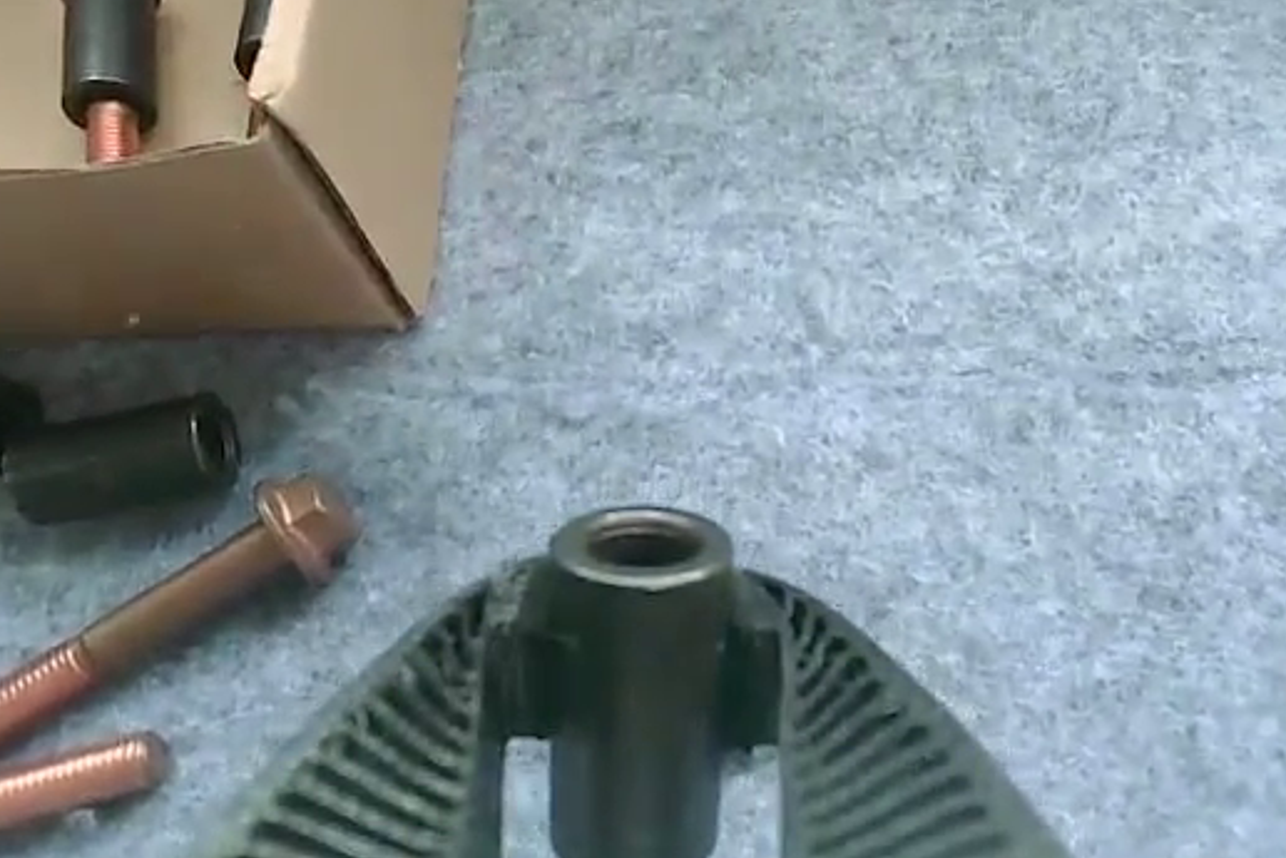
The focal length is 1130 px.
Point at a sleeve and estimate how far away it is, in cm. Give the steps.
Position in the image: (630, 687)
Opposite edges: (517, 689), (735, 703)
Size in pixels = √((735 - 517)² + (703 - 689)²) = 218 px
Actual size ≈ 2.2 cm
Distance from the camera = focal length · actual size / size in pixels = 1130 · 2.2 / 218 = 11.4 cm
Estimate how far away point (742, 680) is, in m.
0.113
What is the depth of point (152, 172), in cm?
16.5
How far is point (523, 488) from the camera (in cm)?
21.7
